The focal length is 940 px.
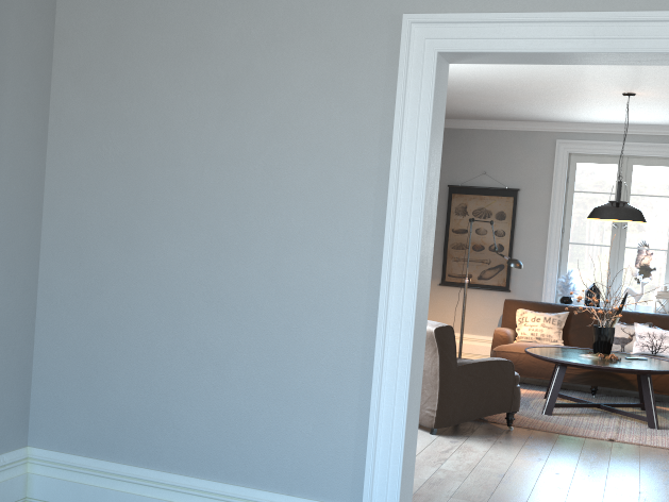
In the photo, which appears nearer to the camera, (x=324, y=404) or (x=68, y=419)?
(x=324, y=404)

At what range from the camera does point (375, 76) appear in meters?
3.55

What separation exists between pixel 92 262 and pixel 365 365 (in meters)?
1.26

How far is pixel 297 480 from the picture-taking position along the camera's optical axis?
3638 mm

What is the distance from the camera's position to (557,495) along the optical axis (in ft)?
17.8

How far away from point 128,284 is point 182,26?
3.53ft

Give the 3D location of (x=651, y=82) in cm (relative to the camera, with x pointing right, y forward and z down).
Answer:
(246, 757, -131)

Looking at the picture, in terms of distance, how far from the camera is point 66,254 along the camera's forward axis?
13.0ft

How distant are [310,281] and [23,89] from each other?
1426mm

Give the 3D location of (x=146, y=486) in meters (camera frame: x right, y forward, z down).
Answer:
(-0.77, 3.82, 0.97)

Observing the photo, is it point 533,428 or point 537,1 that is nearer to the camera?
point 537,1

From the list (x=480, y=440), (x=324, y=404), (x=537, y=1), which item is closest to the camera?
(x=537, y=1)

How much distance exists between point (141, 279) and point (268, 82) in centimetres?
96

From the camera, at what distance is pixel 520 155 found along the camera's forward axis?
10529 mm

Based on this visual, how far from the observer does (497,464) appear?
604cm

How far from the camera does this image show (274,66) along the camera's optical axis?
367 cm

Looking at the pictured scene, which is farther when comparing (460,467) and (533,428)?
(533,428)

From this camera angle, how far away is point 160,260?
3825 millimetres

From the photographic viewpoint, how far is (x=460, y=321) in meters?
10.7

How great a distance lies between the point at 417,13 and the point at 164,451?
1990 mm

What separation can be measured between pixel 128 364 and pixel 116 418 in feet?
0.78

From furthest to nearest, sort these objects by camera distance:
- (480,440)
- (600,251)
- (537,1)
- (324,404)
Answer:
1. (600,251)
2. (480,440)
3. (324,404)
4. (537,1)

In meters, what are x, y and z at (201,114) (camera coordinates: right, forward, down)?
(-0.53, 3.77, -0.55)
